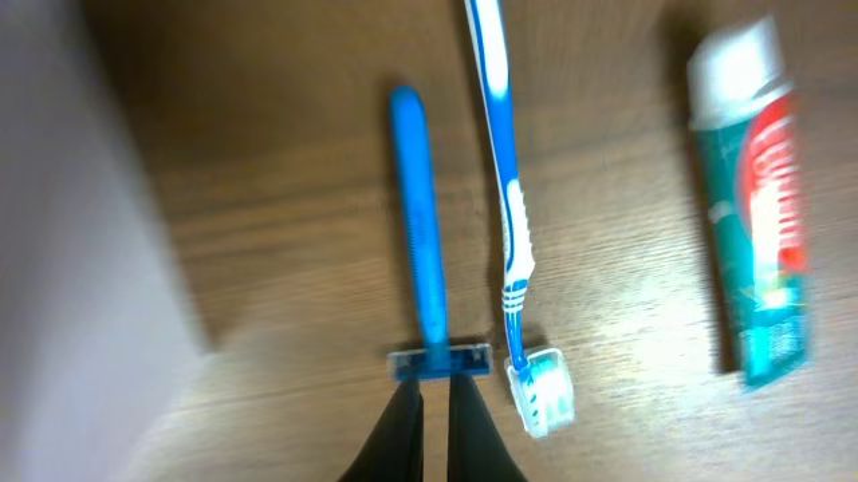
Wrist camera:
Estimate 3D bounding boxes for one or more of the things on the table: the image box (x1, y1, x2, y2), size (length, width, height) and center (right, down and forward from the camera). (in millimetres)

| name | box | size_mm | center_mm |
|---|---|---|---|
| green toothpaste tube | [688, 17, 808, 390] | [141, 38, 22] | [122, -5, 158] |

